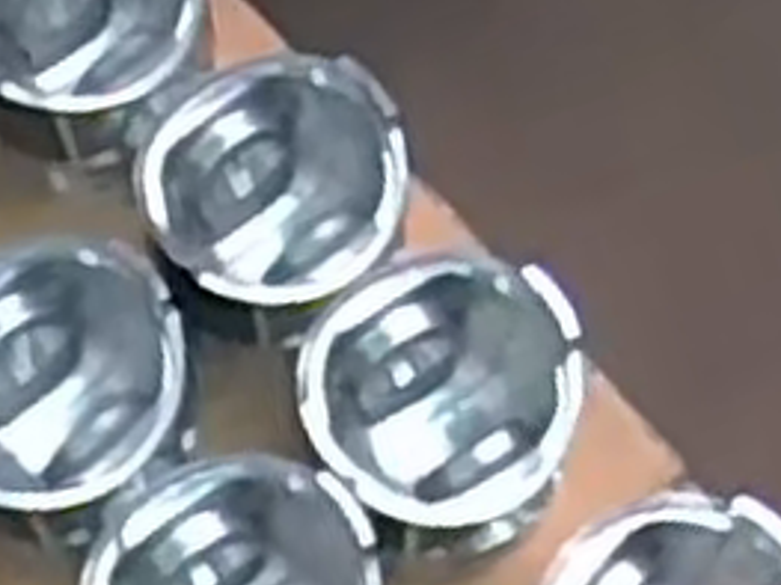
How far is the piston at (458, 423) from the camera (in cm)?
62.8
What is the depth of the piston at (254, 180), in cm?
65.0
